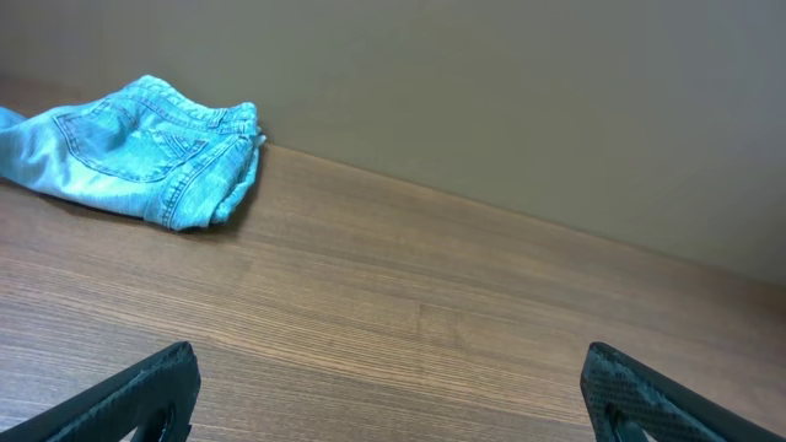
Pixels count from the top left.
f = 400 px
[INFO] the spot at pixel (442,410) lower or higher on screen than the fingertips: lower
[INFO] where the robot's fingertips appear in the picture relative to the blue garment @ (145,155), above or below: below
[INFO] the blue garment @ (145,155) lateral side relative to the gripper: left
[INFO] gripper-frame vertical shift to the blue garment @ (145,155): 5.0 centimeters down
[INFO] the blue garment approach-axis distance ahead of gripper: 34.1 centimeters
